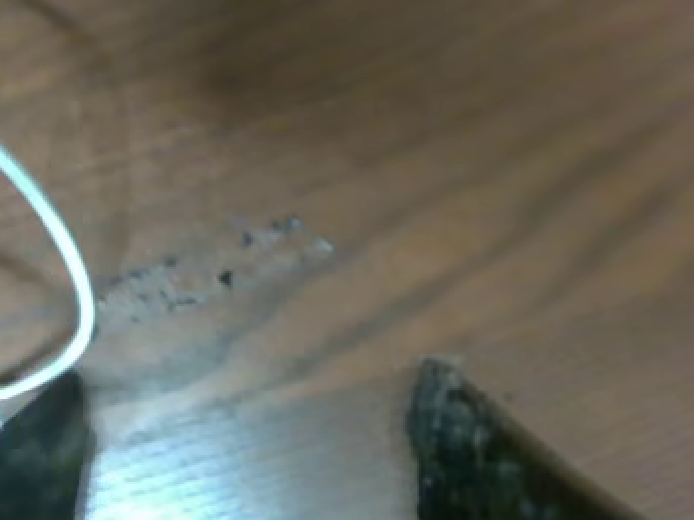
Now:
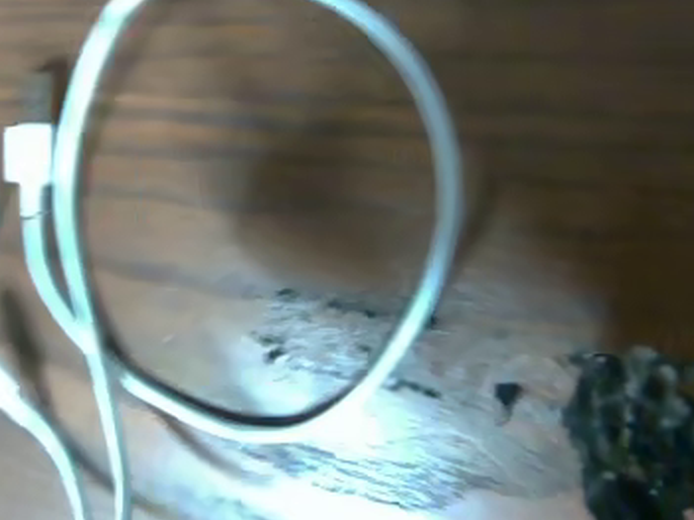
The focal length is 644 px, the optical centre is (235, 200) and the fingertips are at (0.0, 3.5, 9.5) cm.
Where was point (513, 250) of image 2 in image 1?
[194, 203]
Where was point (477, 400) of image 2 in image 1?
[215, 290]
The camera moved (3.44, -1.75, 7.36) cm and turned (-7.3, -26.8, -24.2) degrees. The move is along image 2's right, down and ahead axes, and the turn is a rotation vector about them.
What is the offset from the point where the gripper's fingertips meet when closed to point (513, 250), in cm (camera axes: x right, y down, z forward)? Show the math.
Match in image 1: (194, 203)
Lens distortion: small
Without the rotation = (194, 203) rotated by (7.3, 26.8, 24.2) degrees = (523, 168)
Parallax in y = 168 − 250 = -82 px
Pixels from centre = 168 − 200 = -32 px
Depth = (focal length × move down − pixels from centre × move ahead) ÷ parallax = (644 × (-1.75) − (-32) × 7.36) ÷ (-82) = (-1127 − (-235.52)) ÷ (-82) = -891.48 ÷ (-82) = 10.9 cm
Right of the camera = (x − centre x) × depth ÷ focal length = (513 − 235) × 10.9 ÷ 644 = 4.7 cm
Down from the camera = (y − centre y) × depth ÷ focal length = (250 − 200) × 10.9 ÷ 644 = 0.8 cm
Offset = (right, down, depth) − fingertips = (4.7, 0.8, 10.9) − (0.0, 3.5, 9.5) = (4.7, -2.7, 1.4) cm
Between the fingers? no
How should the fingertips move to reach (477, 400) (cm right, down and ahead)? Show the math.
Match in image 1: (215, 290)
Lens distortion: small
Without the rotation = (215, 290) rotated by (7.3, 26.8, 24.2) degrees = (503, 262)
Parallax in y = 262 − 400 = -138 px
Pixels from centre = 262 − 200 = 62 px
Depth = (focal length × move down − pixels from centre × move ahead) ÷ parallax = (644 × (-1.75) − 62 × 7.36) ÷ (-138) = (-1127 − 456.32) ÷ (-138) = -1583.32 ÷ (-138) = 11.5 cm
Right of the camera = (x − centre x) × depth ÷ focal length = (477 − 235) × 11.5 ÷ 644 = 4.3 cm
Down from the camera = (y − centre y) × depth ÷ focal length = (400 − 200) × 11.5 ÷ 644 = 3.6 cm
Offset = (right, down, depth) − fingertips = (4.3, 3.6, 11.5) − (0.0, 3.5, 9.5) = (4.3, 0.1, 2.0) cm
Between the fingers? no
